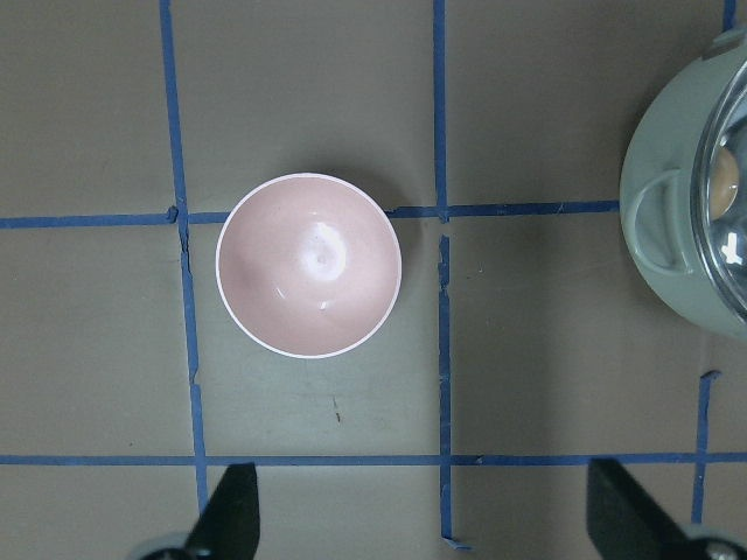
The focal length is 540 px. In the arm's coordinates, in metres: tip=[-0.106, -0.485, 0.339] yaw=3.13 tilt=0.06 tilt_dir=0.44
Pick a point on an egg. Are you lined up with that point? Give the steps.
Egg: at (725, 175)
Spot straight below the gripper: (410, 295)
Error right in the picture ≈ 0.233 m
Error up in the picture ≈ 0.102 m
Picture right, in the arm's axes = (cos(yaw), sin(yaw)) = (cos(3.13), sin(3.13)) = (-1.000, 0.012)
Picture up, in the arm's axes = (-sin(yaw), cos(yaw)) = (-0.012, -1.000)
Move = error right * picture right + error up * picture up = 0.233 * (-1.000, 0.012) + 0.102 * (-0.012, -1.000) = (-0.234, -0.099) m
New position = tip + move = (-0.106, -0.485) + (-0.234, -0.099) = (-0.340, -0.584) m
Distance to move = sqrt((-0.234)^2 + (-0.099)^2) = 0.254 m
Lined up (within 0.02 m)? 0.254 >= 0.02, so no
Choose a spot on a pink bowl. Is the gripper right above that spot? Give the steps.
Pink bowl: at (309, 259)
Spot straight below the gripper: (410, 295)
Error right in the picture ≈ -0.090 m
Error up in the picture ≈ 0.034 m
Picture right, in the arm's axes = (cos(yaw), sin(yaw)) = (cos(3.13), sin(3.13)) = (-1.000, 0.012)
Picture up, in the arm's axes = (-sin(yaw), cos(yaw)) = (-0.012, -1.000)
Move = error right * picture right + error up * picture up = -0.090 * (-1.000, 0.012) + 0.034 * (-0.012, -1.000) = (0.090, -0.035) m
New position = tip + move = (-0.106, -0.485) + (0.090, -0.035) = (-0.016, -0.520) m
Distance to move = sqrt(0.090^2 + (-0.035)^2) = 0.097 m
Lined up (within 0.02 m)? 0.097 >= 0.02, so no
